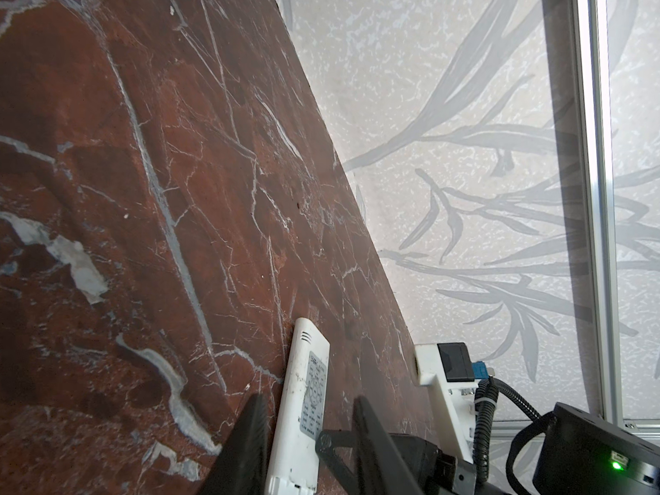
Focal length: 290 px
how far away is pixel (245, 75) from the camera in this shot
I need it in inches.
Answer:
Approximately 12.3 inches
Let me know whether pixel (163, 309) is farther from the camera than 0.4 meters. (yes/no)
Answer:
No
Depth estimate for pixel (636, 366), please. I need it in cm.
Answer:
Approximately 68.5 centimeters
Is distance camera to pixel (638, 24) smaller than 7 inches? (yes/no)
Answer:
No
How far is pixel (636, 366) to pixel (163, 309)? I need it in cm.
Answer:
Approximately 96.9 centimeters
